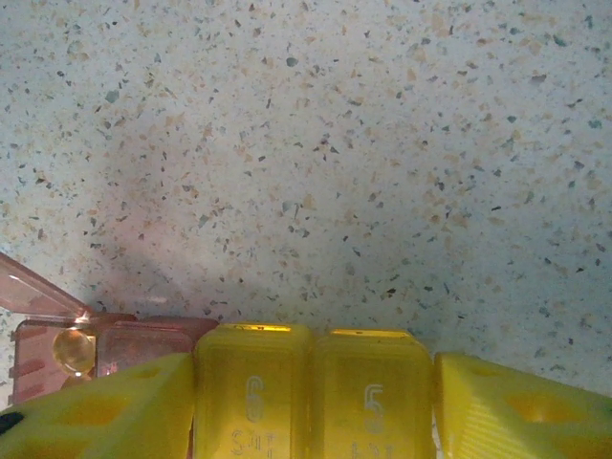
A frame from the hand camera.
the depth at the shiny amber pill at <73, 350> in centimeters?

10.2

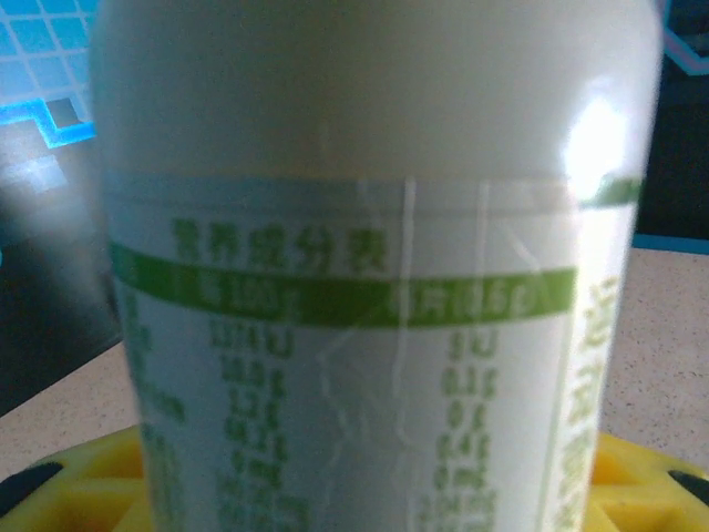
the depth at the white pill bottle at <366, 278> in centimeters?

4.1

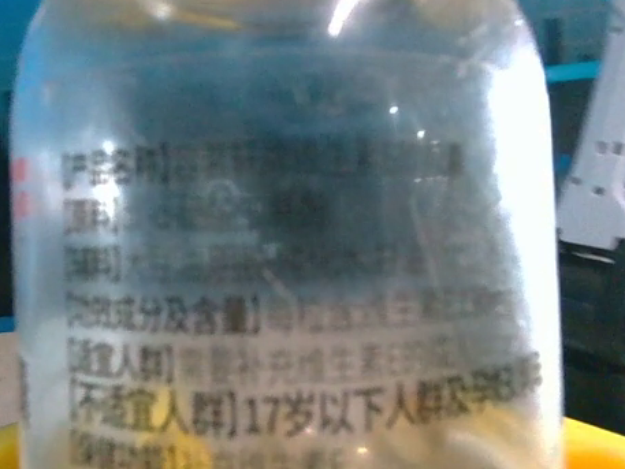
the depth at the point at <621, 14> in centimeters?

35.7

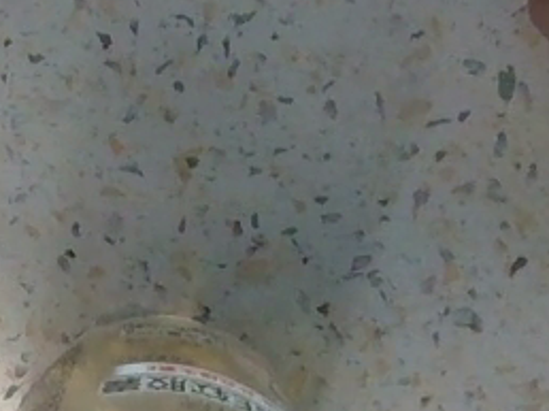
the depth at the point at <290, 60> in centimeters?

13.5

